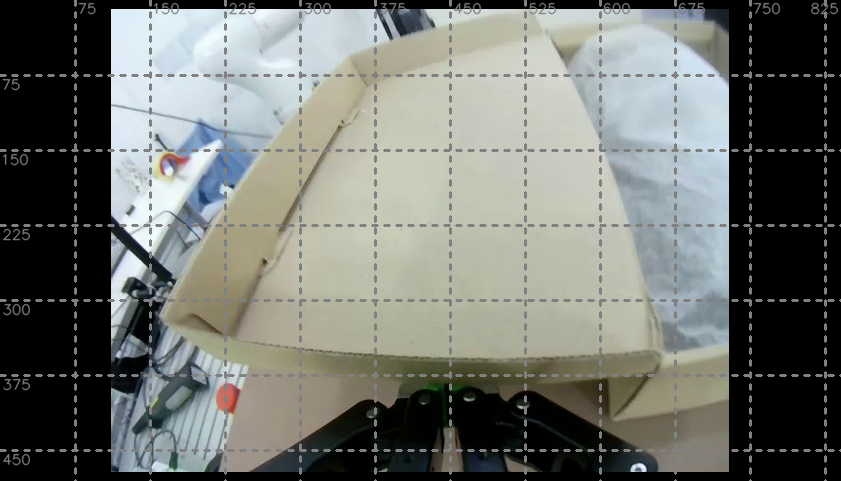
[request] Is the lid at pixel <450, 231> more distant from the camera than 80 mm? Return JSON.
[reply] {"result": true}
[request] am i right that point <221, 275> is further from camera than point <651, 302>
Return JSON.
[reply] {"result": true}
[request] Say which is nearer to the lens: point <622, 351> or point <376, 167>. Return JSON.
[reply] {"result": "point <622, 351>"}
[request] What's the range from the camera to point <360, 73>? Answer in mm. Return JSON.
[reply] {"result_mm": 363}
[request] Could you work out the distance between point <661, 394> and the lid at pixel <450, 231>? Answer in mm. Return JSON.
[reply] {"result_mm": 135}
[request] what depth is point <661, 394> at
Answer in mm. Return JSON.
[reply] {"result_mm": 131}
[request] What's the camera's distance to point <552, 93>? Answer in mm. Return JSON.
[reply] {"result_mm": 204}
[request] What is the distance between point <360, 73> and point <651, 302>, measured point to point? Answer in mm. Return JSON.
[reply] {"result_mm": 373}
